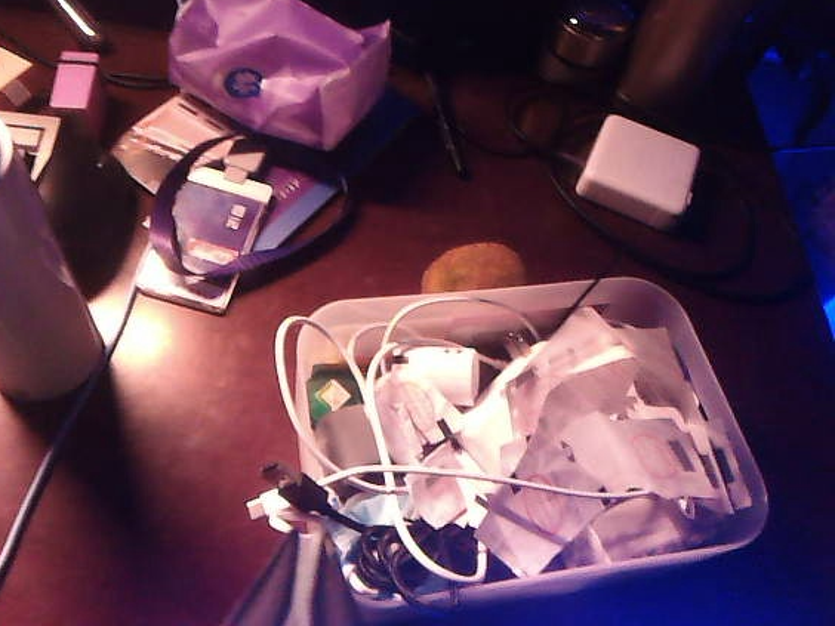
the translucent box at [695, 361] left/right of gripper - right
the purple bag at [276, 52] from gripper fingertips - 16.4 inches
axial distance tip to the translucent box at [695, 361] - 9.5 inches
